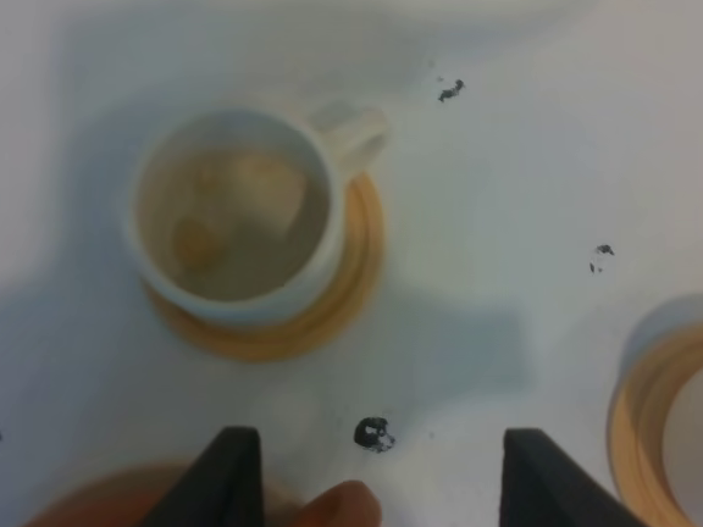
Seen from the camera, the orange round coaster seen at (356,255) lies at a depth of 21.8 cm.
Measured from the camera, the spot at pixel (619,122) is 23.2 cm away.
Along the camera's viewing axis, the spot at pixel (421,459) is 21.1 cm out.
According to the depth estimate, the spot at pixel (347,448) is 21.1 cm from the camera.
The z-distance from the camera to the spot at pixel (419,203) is 22.6 cm.
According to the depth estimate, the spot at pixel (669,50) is 23.7 cm from the camera.
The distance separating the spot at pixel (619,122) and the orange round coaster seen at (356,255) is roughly 9.3 cm.
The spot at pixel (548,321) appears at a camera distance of 21.9 cm.
